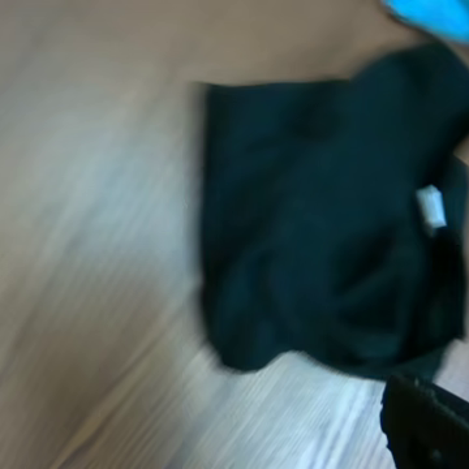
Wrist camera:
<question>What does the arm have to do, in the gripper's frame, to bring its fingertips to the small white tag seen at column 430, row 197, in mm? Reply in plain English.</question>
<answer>Using the gripper's own axes, the move from the fingertips to the small white tag seen at column 430, row 197 is 192 millimetres to the right, 45 millimetres down and 237 millimetres forward.</answer>
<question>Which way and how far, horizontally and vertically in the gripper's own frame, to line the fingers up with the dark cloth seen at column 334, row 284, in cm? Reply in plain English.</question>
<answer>The in-plane displacement from the gripper axis to the dark cloth seen at column 334, row 284 amounts to 11.4 centimetres to the right and 10.2 centimetres down.</answer>
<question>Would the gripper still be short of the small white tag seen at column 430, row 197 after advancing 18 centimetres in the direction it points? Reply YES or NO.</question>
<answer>YES.</answer>
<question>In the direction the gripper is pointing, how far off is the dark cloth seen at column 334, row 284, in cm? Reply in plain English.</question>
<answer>To be level with the dark cloth seen at column 334, row 284, the gripper must still advance 20.0 centimetres.</answer>
